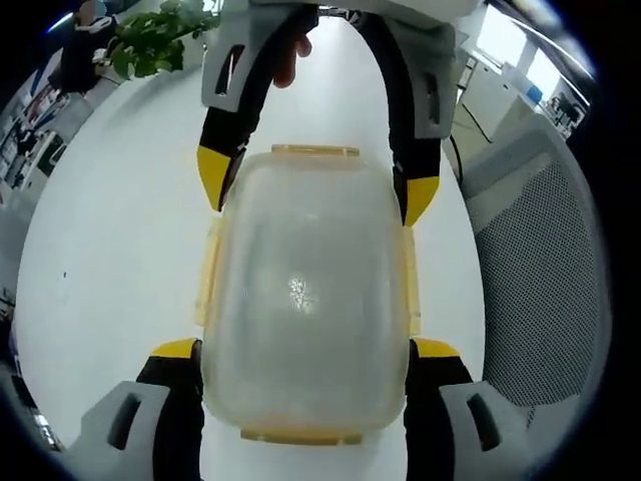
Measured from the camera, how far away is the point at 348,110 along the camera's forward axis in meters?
0.267

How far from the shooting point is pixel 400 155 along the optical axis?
0.097 meters

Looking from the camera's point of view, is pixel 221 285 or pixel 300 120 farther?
pixel 300 120

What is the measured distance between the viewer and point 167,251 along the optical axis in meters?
0.177

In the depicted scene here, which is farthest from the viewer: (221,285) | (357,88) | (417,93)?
(357,88)

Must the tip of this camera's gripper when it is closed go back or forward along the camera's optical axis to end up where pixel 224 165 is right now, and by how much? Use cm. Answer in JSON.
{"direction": "back", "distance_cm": 2.2}

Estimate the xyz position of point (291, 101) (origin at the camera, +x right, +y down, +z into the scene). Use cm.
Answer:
(-3.4, -21.5, 27.2)

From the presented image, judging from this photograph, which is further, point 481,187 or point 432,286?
point 481,187

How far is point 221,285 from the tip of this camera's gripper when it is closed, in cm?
6.4

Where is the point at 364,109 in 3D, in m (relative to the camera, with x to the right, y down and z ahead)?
(0.076, -0.202, 0.271)

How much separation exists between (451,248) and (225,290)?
0.699 feet

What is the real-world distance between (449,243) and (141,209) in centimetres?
35.7

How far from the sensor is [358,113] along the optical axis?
0.870 feet

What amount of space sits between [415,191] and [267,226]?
100mm

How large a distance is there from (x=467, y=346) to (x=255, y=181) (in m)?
0.247

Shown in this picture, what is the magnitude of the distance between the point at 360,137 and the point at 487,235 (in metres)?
0.211

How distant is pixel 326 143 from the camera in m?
0.235

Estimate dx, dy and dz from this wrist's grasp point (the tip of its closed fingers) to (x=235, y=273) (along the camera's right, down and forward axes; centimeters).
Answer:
(-5.0, -3.0, 1.2)

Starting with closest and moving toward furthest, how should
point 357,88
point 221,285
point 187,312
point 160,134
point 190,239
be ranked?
point 221,285
point 187,312
point 190,239
point 160,134
point 357,88

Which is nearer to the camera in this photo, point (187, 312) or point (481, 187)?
point (187, 312)

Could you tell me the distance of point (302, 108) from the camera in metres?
0.264

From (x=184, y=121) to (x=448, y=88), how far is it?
0.359 metres

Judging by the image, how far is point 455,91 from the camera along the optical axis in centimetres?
6.3

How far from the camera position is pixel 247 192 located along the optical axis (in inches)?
6.04

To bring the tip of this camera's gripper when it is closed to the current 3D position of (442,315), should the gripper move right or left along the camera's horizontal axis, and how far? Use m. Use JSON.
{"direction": "right", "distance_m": 0.122}

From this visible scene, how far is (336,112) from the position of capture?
0.263m

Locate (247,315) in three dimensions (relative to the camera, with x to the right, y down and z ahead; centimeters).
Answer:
(-4.3, 4.7, 12.8)
